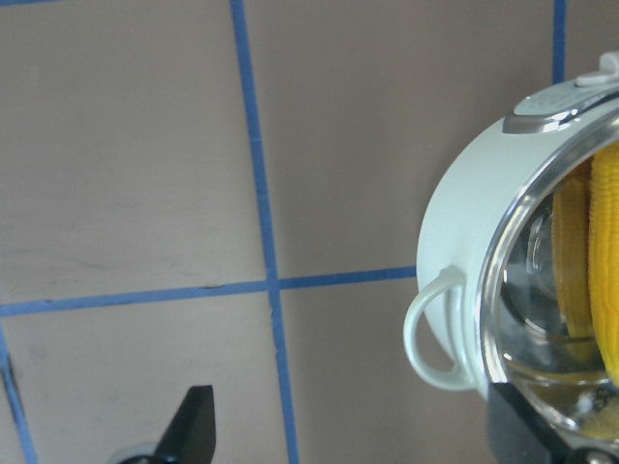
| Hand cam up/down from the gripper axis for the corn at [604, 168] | up |
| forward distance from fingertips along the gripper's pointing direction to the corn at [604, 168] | 115 millimeters |
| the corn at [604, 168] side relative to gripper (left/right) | right |
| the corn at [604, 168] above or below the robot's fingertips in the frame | above |
